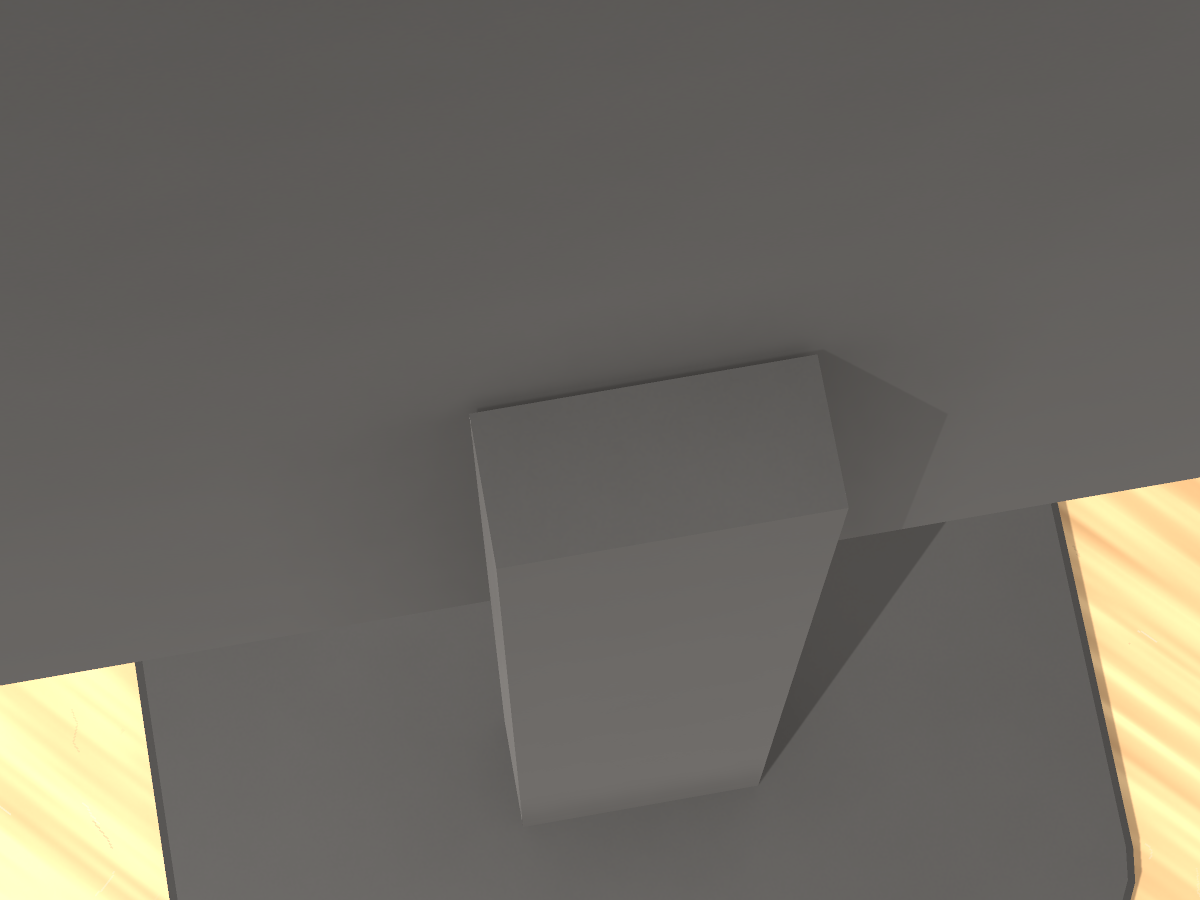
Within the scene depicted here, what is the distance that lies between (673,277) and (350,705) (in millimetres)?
325

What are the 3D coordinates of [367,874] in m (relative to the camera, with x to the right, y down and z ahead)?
(-0.053, 0.097, 0.780)

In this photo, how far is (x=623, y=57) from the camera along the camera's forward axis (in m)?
0.396

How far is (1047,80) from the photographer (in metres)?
0.431

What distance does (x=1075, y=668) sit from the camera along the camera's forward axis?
2.601 ft

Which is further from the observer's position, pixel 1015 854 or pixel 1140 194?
pixel 1015 854

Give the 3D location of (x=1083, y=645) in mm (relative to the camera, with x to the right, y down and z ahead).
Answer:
(113, 46, 795)

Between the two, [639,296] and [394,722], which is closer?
[639,296]

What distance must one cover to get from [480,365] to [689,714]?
184 mm

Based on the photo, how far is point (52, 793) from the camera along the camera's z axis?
79.4 centimetres

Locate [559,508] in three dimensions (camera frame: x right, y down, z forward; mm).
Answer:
(-6, 9, 524)

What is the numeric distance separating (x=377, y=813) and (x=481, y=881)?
2.9 centimetres

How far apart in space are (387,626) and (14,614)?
19.5cm

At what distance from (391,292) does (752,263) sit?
5.3 cm

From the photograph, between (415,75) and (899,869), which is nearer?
(415,75)

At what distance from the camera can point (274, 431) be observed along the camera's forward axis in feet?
1.716

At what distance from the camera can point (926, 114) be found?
435 millimetres

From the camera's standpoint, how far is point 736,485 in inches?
20.67

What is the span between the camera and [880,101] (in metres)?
0.427

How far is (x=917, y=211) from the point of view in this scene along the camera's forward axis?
47.4 cm

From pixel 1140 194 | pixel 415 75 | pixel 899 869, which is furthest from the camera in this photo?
pixel 899 869

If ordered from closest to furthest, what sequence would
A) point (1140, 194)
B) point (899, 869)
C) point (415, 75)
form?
1. point (415, 75)
2. point (1140, 194)
3. point (899, 869)

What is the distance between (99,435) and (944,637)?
329 mm
